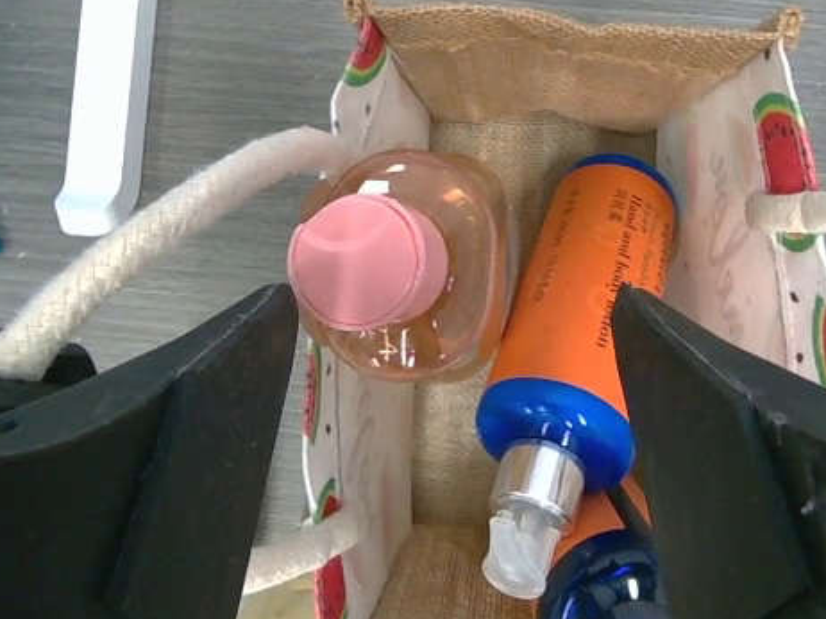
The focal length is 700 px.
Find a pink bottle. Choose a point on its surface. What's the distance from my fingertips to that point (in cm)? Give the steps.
Where the fingertips would meet: pixel (452, 301), depth ~ 14.9 cm
Pink bottle: pixel (403, 254), depth ~ 14.9 cm
Forward = object depth - fingertip depth = 14.9 - 14.9 = 0.0 cm
Right of the fingertips ~ -1.0 cm
Down from the fingertips ~ -1.0 cm
Straight-line distance = sqrt(forward**2 + right**2 + down**2) = sqrt(0.0**2 + (-1.0)**2 + (-1.0)**2) = 1.4 cm
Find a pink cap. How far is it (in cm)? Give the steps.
Location: (367, 258)
Edges: (288, 262), (447, 262)
Size in the image = 447 - 288 = 159 px
Physical size ~ 3.6 cm
Distance = focal length * physical size / size in the image = 700 * 3.6 / 159 = 15.8 cm
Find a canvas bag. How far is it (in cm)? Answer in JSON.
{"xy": [526, 92], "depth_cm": 27.5}
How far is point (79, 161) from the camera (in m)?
0.34
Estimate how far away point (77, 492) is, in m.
0.07
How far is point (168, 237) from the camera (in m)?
0.13
